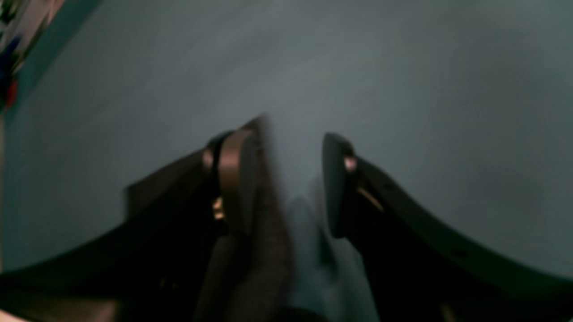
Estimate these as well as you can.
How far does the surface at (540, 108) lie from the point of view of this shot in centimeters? 10.7
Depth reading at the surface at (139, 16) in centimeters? 27.2
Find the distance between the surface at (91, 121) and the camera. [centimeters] 29.9
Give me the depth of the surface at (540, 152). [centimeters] 10.6
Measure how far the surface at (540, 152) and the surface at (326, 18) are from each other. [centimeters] 13.7
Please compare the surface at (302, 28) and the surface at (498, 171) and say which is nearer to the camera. surface at (498, 171)
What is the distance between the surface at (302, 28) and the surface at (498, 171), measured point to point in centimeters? 14.2
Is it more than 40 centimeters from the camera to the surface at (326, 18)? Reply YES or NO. NO.
